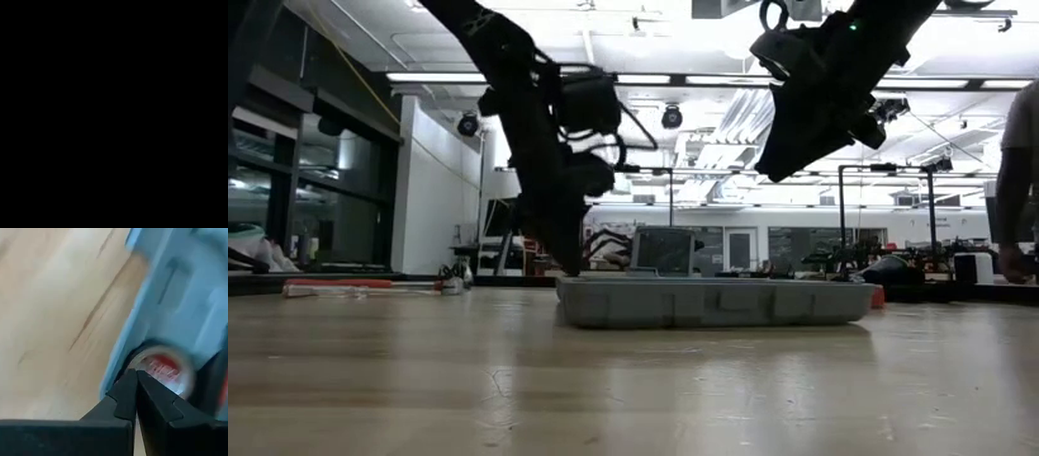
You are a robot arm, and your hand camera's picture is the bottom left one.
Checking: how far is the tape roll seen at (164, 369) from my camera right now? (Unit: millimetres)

118

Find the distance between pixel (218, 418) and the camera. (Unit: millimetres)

127

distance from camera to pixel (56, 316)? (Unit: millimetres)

128

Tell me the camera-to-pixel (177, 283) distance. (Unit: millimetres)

126

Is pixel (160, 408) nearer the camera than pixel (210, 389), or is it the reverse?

pixel (160, 408)

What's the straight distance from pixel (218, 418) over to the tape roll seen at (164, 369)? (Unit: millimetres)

50

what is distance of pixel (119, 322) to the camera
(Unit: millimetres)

134

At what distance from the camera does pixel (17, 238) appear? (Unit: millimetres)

123

